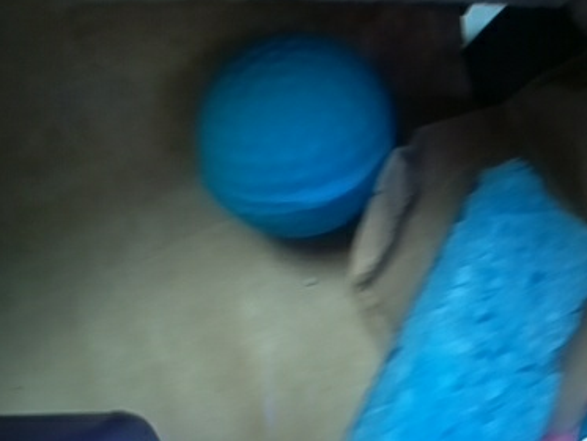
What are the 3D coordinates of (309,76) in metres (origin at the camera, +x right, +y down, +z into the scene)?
(0.003, -0.027, 0.101)

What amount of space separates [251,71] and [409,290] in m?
0.055

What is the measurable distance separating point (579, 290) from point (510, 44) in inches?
2.27

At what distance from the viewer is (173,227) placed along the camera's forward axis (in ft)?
0.436

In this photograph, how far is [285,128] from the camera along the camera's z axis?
99 mm

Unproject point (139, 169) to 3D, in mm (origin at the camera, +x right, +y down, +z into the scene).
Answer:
(-38, -13, 132)

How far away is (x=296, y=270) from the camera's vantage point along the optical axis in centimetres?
12.5

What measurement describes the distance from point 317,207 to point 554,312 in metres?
0.049

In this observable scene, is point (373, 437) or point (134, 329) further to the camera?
point (134, 329)

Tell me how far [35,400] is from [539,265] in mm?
116

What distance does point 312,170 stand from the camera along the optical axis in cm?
9.8

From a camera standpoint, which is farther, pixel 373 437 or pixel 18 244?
pixel 18 244

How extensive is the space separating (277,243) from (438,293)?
0.153 ft

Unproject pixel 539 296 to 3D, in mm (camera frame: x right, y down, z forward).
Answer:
(45, 14, 91)

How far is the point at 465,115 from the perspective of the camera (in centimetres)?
11.8

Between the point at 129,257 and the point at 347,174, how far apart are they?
0.206 ft

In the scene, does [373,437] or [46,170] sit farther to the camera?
[46,170]

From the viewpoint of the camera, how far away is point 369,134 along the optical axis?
0.330ft

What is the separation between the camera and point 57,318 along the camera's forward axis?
0.423 ft

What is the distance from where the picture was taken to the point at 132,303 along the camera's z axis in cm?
12.8

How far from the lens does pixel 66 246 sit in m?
0.132
